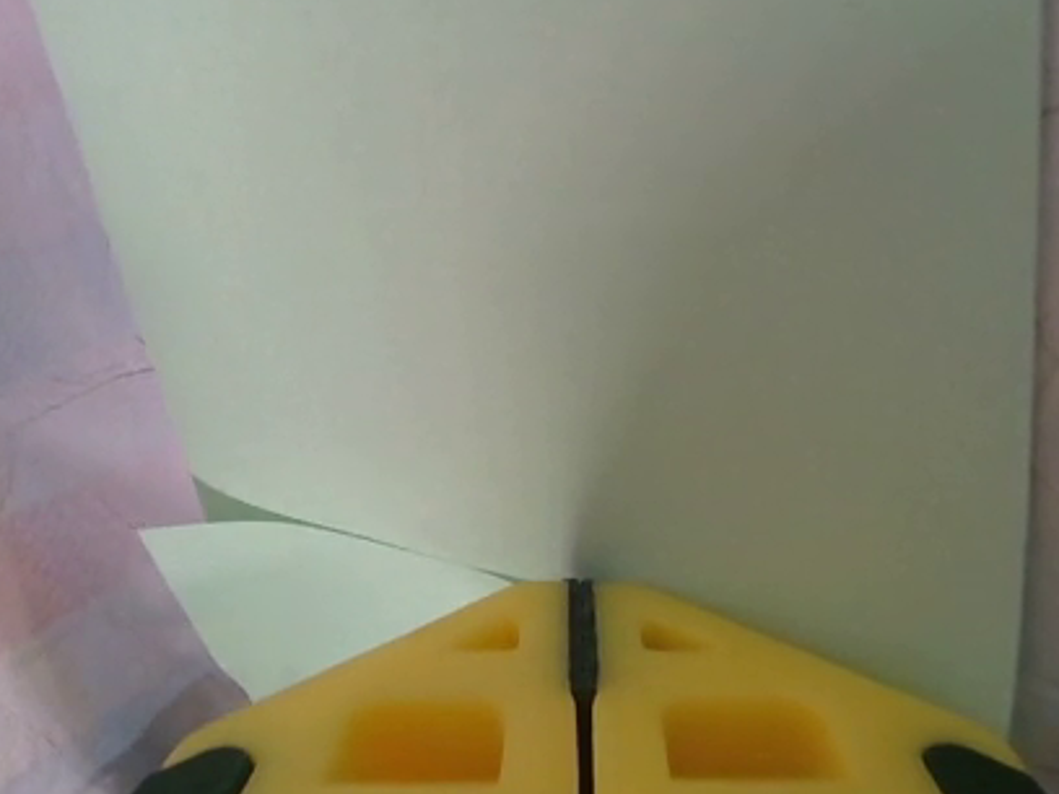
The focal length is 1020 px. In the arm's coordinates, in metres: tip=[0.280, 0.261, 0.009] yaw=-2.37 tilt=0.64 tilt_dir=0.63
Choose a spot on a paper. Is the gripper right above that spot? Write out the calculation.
Paper: pixel (582, 94)
Where the gripper would land: (598, 624)
Gap right in the picture: about 0.000 m
Gap up in the picture: about 0.050 m
Picture right, in the arm's axes = (cos(yaw), sin(yaw)) = (cos(-2.37), sin(-2.37)) = (-0.717, -0.697)
Picture up, in the arm's axes = (-sin(yaw), cos(yaw)) = (0.697, -0.717)
Move = gap right * picture right + gap up * picture up = 0.000 * (-0.717, -0.697) + 0.050 * (0.697, -0.717) = (0.035, -0.036) m
Target = tip + move = (0.280, 0.261) + (0.035, -0.036) = (0.315, 0.225) m
Length of the move = sqrt(0.035^2 + (-0.036)^2) = 0.050 m
Lined up (within 0.02 m)? 0.050 >= 0.02, so no
